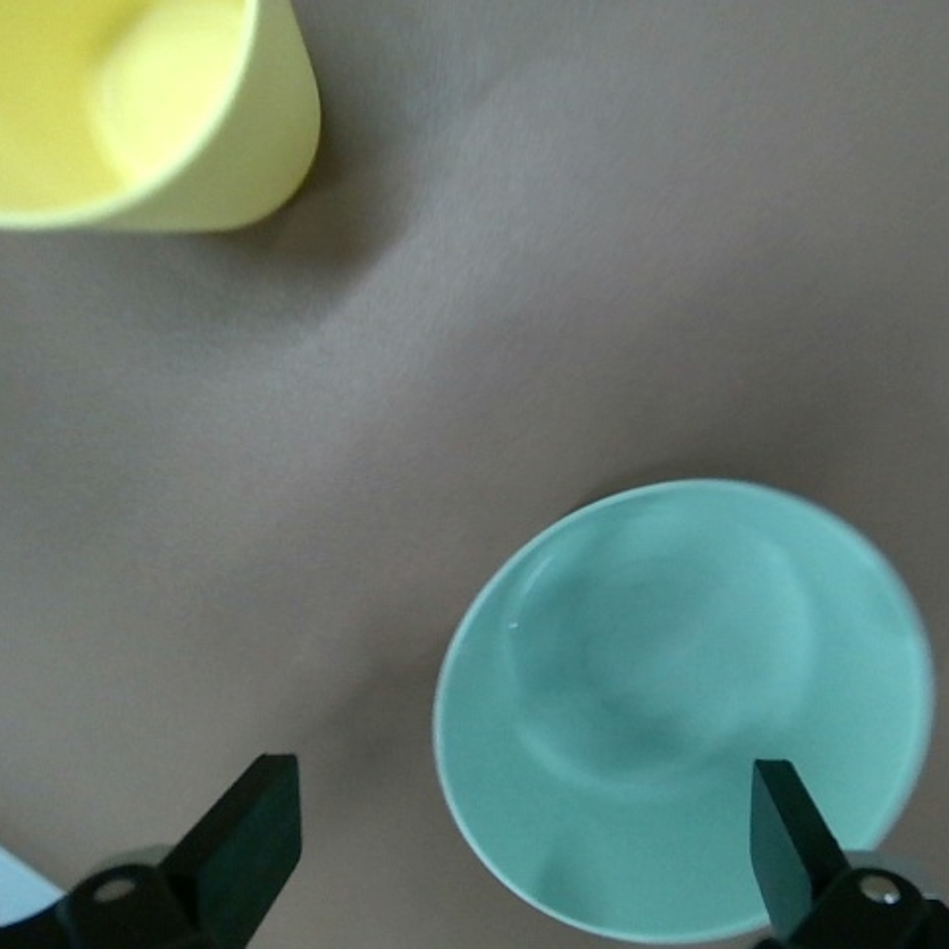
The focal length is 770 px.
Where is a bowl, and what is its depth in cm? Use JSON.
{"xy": [681, 700], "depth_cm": 23.2}
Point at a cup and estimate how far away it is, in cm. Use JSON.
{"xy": [129, 107], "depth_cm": 18.3}
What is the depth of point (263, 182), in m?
0.167
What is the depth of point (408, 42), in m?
0.188
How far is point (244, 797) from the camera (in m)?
0.130
